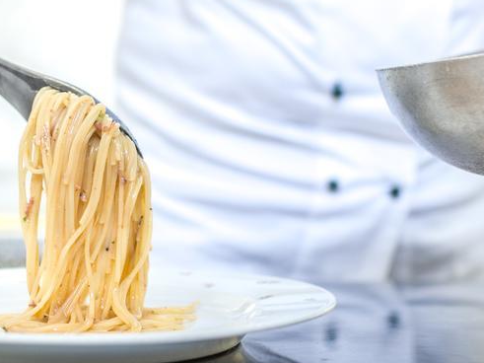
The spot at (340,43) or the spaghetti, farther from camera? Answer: The spot at (340,43).
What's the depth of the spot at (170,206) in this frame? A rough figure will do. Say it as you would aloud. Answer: Four feet.
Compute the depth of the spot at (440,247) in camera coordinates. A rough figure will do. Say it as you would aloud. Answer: Four feet.
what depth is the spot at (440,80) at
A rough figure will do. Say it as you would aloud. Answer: Three feet.
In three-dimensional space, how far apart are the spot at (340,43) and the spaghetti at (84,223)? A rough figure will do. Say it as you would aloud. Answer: One foot.
